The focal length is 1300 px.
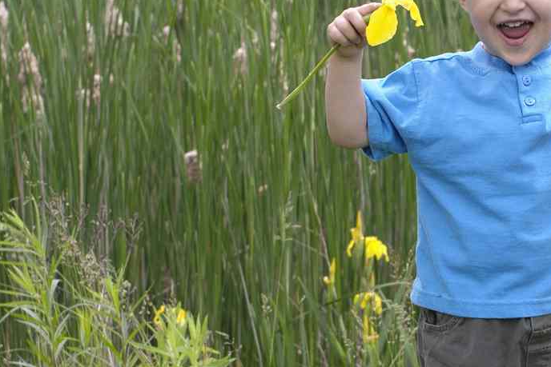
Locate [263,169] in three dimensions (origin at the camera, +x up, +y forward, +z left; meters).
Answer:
(0.04, 3.73, 0.03)

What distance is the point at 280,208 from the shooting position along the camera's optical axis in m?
3.62

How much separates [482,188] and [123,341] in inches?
45.9

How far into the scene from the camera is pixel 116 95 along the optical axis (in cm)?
388

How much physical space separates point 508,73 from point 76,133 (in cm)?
178

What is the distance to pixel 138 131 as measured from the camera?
3859 mm

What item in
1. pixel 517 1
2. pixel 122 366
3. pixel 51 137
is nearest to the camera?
pixel 517 1

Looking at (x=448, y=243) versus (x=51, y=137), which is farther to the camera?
(x=51, y=137)

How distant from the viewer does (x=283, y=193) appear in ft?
11.8

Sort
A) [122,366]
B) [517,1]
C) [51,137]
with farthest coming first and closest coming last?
[51,137] > [122,366] > [517,1]

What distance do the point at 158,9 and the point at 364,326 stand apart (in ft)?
4.99

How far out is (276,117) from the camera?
3.80 metres

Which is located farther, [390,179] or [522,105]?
[390,179]

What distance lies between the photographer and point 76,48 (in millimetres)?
4094

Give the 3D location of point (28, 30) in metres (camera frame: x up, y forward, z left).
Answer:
(0.48, 4.21, 0.78)

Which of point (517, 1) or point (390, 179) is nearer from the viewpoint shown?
point (517, 1)

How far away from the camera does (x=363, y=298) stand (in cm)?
342

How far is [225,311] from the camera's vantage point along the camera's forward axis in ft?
12.3

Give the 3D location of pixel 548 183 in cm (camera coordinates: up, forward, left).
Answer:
(0, 227, -48)

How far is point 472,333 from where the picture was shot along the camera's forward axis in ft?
7.56

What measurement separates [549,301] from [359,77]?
52 centimetres

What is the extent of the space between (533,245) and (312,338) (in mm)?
1460

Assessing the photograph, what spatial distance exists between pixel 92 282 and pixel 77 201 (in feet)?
1.51
